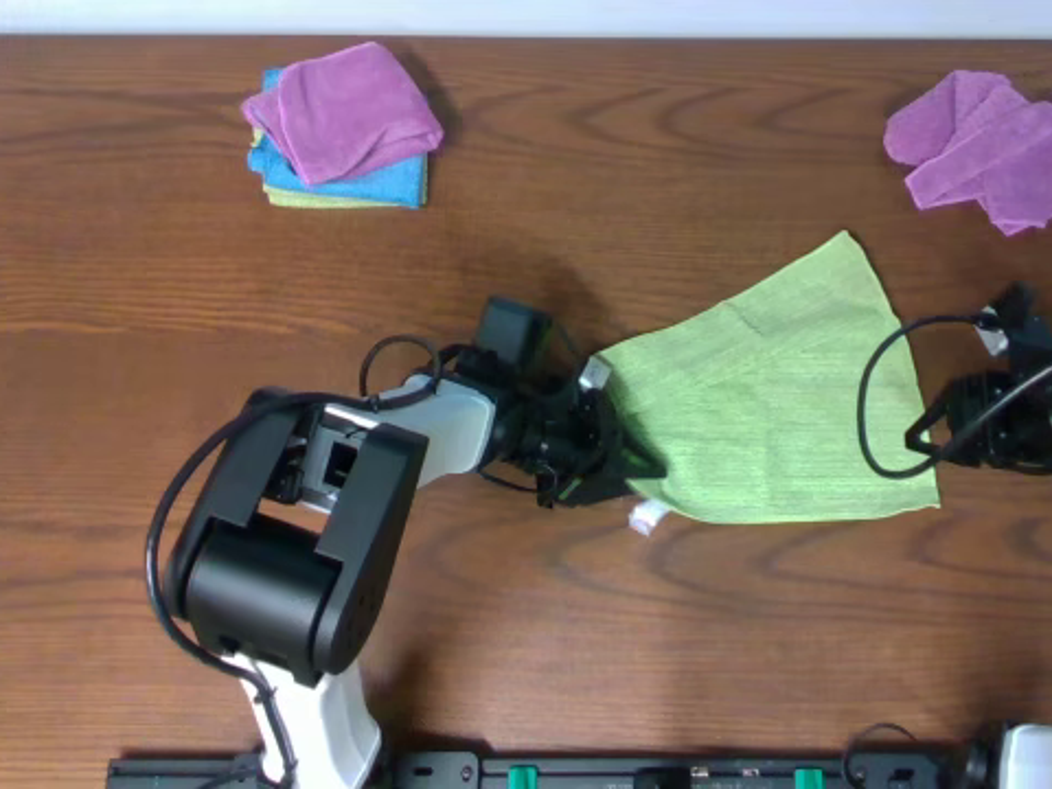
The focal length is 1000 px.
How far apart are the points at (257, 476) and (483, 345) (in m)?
0.30
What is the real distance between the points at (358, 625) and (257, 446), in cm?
10.4
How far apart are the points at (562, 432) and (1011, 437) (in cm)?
34.7
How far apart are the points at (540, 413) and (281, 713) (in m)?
0.33
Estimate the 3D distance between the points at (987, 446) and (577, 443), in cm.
32.2
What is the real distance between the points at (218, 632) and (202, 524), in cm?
6.1
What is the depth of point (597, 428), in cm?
82.1
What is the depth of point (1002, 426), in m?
0.71
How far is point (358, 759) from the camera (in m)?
0.66
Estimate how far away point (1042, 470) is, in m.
0.74
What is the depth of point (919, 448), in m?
0.79
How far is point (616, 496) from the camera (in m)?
0.88
